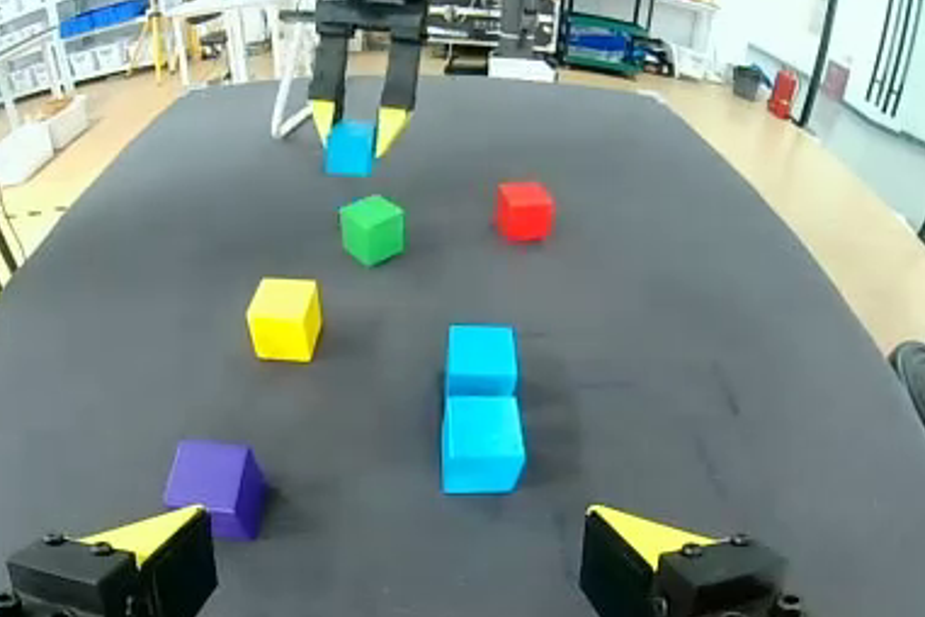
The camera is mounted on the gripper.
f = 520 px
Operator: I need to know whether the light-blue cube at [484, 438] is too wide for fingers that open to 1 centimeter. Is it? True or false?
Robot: true
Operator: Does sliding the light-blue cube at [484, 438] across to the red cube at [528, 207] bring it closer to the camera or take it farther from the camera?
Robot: farther
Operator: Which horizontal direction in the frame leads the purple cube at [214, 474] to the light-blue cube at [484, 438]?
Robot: right
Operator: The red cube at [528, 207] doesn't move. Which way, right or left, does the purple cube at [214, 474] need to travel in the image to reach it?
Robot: right
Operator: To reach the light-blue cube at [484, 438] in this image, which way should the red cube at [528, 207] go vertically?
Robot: down
